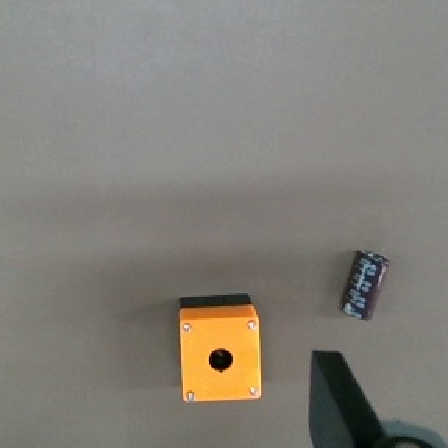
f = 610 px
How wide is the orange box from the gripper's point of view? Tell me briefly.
The orange box is roughly 7.2 centimeters across.
